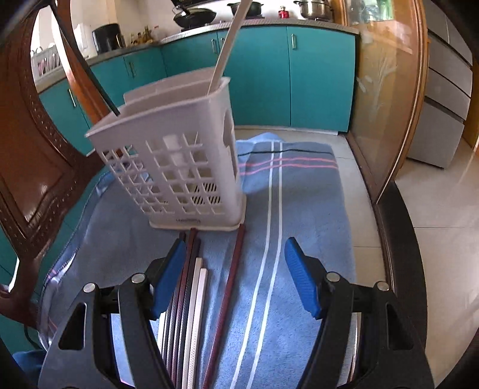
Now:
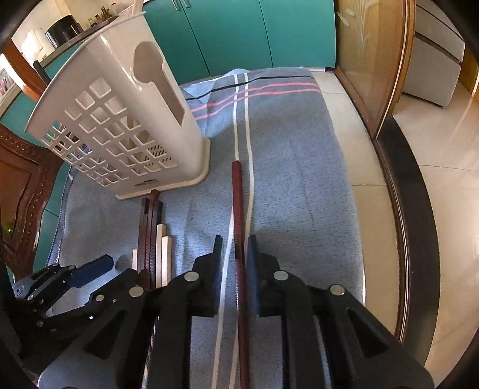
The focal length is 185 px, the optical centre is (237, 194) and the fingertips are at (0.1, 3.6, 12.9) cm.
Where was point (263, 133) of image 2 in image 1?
[291, 200]
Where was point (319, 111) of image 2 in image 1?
[336, 187]
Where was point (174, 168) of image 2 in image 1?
[221, 215]
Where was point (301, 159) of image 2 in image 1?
[319, 224]
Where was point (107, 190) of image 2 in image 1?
[143, 215]
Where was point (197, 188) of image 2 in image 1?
[233, 234]
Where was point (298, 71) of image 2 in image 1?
[321, 147]
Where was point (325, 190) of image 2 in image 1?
[335, 249]
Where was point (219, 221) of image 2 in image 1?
[252, 263]
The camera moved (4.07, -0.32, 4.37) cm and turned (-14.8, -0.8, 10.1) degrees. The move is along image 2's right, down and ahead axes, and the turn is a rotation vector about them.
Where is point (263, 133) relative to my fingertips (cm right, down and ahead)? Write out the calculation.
Same point in image 1: (291, 200)
Lens distortion: small
Without the rotation = (291, 200) rotated by (14.8, 0.8, -10.1) degrees = (292, 141)
Parallax in x = 292 − 263 = 29 px
Pixels from centre = 292 − 237 = 55 px
Depth = (focal length × move right − pixels from centre × move ahead) / parallax = (185 × 4.07 − 55 × 4.37) / 29 = (752.95 − 240.35) / 29 = 512.6 / 29 = 17.7 cm
Right of the camera ≈ 2.6 cm
Down from the camera ≈ -6.0 cm
Offset = (right, down, depth) − fingertips = (2.6, -6.0, 17.7) − (0.1, 3.6, 12.9) = (2.5, -9.6, 4.8) cm
If I closed now, would that point be between the fingertips? no
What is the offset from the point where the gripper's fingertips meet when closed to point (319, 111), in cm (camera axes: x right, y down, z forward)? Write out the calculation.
Same point in image 1: (336, 187)
Lens distortion: large, but it has little effect on this depth
Without the rotation = (336, 187) rotated by (14.8, 0.8, -10.1) degrees = (338, 118)
Parallax in x = 338 − 319 = 19 px
Pixels from centre = 338 − 237 = 101 px
Depth = (focal length × move right − pixels from centre × move ahead) / parallax = (185 × 4.07 − 101 × 4.37) / 19 = (752.95 − 441.37) / 19 = 311.58 / 19 = 16.4 cm
Right of the camera ≈ 8.6 cm
Down from the camera ≈ -8.6 cm
Offset = (right, down, depth) − fingertips = (8.6, -8.6, 16.4) − (0.1, 3.6, 12.9) = (8.5, -12.2, 3.5) cm
If I closed now, would that point be between the fingertips? no
